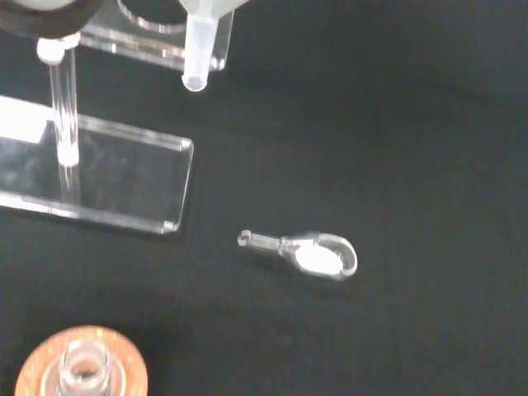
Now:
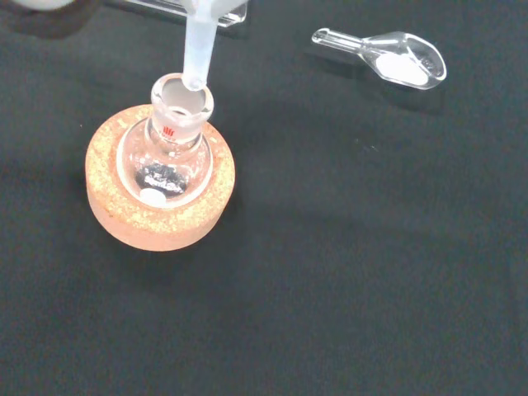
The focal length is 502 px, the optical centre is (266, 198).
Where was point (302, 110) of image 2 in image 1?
[226, 306]
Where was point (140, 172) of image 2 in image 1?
out of view
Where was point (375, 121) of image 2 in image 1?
[293, 312]
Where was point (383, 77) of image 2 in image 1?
[301, 270]
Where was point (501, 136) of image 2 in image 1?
[409, 317]
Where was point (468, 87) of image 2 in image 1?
[381, 270]
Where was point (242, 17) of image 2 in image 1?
[175, 225]
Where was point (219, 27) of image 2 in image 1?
[157, 233]
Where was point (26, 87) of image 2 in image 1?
out of view
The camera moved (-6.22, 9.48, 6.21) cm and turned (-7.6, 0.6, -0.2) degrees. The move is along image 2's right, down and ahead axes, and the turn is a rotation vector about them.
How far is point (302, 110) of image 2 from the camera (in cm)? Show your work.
Match in image 1: (226, 306)
Lens distortion: small
With the camera's turn undone = (226, 306) rotated by (7.6, -0.6, 0.2) degrees = (221, 238)
Parallax in y = 238 - 110 = 128 px
Pixels from centre = 238 - 198 = 40 px
Depth = (focal length · move down - pixels from centre · move ahead) / parallax = (502 · 9.48 - 40 · 6.21) / 128 = (4758.96 - 248.4) / 128 = 4510.56 / 128 = 35.2 cm
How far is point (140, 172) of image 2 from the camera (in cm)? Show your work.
Match in image 1: out of view, so can't triangulate
Depth by eye ≈ 25.5 cm
